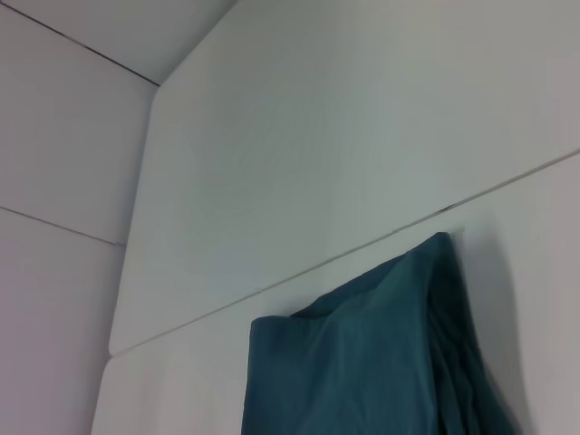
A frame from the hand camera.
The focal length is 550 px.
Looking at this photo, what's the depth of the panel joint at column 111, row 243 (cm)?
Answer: 108.4 cm
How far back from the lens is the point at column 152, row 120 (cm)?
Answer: 120.8 cm
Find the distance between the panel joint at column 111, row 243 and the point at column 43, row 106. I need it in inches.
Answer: 11.6 in
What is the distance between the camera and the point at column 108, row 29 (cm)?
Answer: 111.9 cm
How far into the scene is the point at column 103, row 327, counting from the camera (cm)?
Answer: 102.5 cm
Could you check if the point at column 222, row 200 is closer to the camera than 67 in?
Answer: yes
